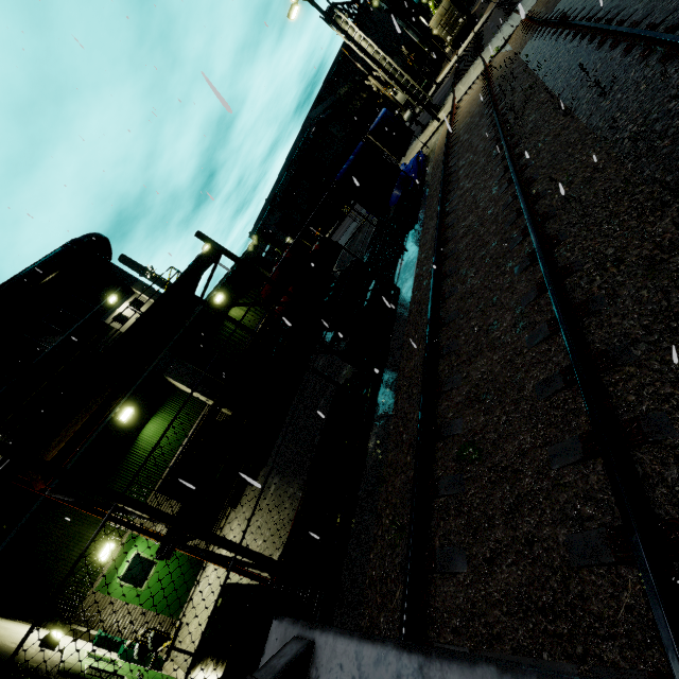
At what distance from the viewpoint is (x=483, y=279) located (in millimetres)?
5812

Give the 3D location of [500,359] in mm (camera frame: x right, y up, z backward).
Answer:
(2068, -252, -4367)

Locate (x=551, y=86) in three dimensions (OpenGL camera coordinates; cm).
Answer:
(524, 626, -840)

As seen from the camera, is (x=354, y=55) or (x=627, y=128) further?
(x=354, y=55)

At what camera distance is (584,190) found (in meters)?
4.88

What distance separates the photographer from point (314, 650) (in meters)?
2.09

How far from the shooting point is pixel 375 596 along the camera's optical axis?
13.2ft

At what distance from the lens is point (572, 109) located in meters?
6.75

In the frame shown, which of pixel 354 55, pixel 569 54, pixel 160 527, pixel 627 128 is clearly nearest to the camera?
pixel 627 128

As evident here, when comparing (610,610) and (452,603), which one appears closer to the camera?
(610,610)

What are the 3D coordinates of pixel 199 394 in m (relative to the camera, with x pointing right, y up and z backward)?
(-5.50, -2.15, -13.38)

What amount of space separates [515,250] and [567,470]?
12.2 ft

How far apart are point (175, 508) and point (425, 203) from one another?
45.5 ft

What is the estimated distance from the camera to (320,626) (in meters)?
2.16

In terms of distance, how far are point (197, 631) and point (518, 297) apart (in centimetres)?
1043

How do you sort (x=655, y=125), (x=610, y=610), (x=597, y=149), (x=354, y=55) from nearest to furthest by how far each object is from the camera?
(x=610, y=610)
(x=655, y=125)
(x=597, y=149)
(x=354, y=55)

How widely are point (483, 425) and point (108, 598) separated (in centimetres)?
1158

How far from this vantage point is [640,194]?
4.04 meters

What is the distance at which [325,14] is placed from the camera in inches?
706

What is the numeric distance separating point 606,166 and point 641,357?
350cm

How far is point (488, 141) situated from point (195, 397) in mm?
13309

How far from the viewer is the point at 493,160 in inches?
337

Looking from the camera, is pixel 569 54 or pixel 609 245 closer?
pixel 609 245
